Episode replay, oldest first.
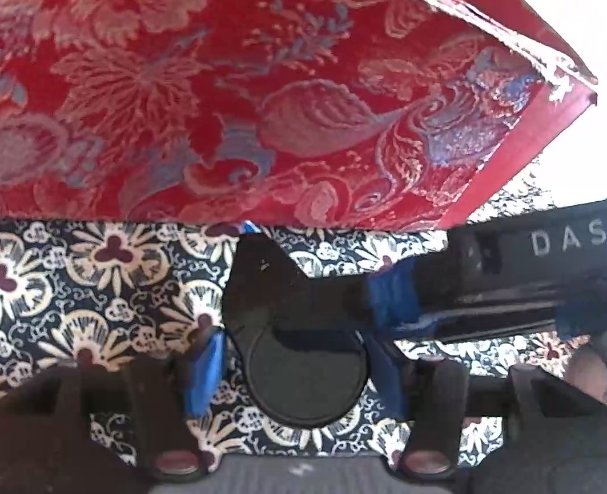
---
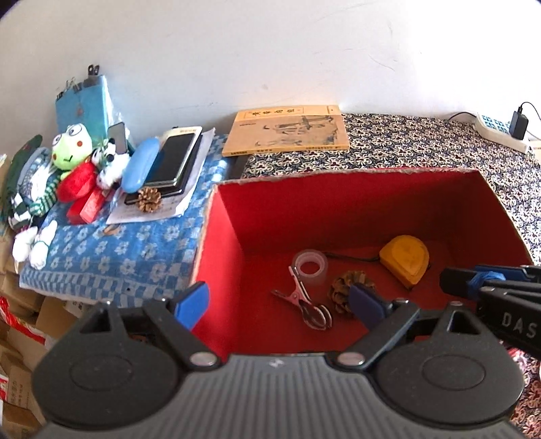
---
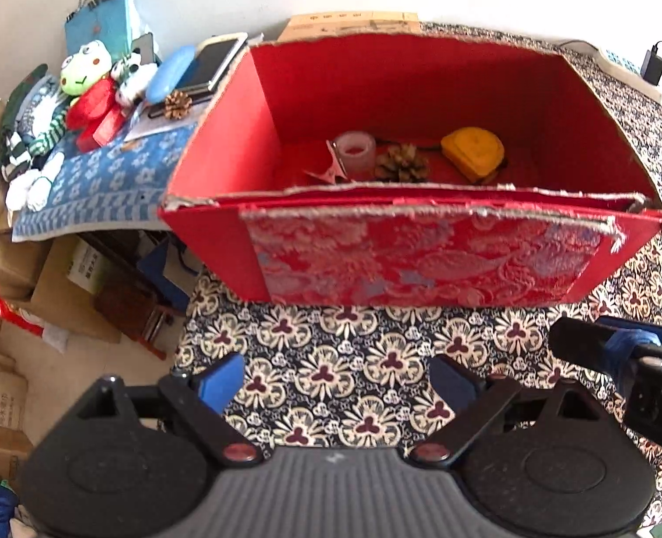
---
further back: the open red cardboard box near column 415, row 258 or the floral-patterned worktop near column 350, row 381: floral-patterned worktop
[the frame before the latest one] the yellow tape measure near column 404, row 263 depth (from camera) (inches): 10.1
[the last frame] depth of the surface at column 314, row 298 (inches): 8.8
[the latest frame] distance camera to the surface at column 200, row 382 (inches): 3.7
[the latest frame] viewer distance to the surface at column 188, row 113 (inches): 16.8
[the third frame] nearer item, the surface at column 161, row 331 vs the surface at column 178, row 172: surface at column 178, row 172
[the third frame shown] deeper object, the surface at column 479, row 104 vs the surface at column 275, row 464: surface at column 479, row 104
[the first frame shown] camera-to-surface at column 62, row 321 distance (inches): 5.2
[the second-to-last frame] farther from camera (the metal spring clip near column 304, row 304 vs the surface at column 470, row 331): metal spring clip near column 304, row 304
